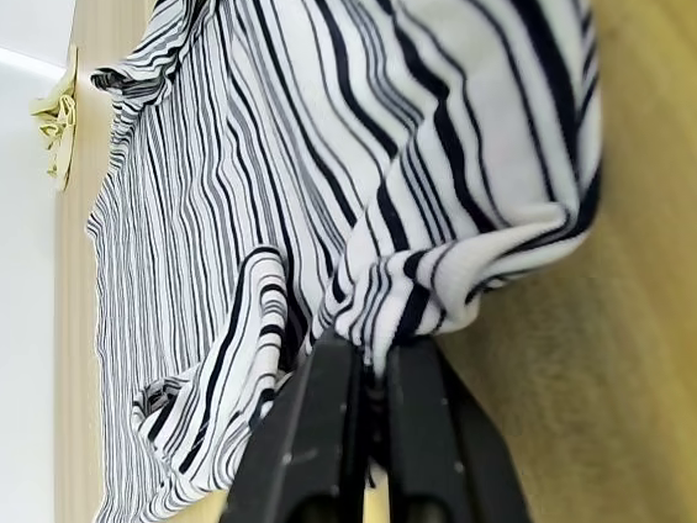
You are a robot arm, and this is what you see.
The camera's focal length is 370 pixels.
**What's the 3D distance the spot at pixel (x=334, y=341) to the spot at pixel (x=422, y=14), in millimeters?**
94 millimeters

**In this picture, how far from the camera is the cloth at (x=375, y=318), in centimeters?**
7.6 centimeters

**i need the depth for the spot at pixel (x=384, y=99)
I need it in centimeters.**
12.5 centimeters

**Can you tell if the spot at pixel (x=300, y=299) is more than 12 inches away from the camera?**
No

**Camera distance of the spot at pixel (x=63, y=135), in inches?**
26.9 inches

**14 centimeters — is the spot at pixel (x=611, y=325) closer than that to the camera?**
Yes

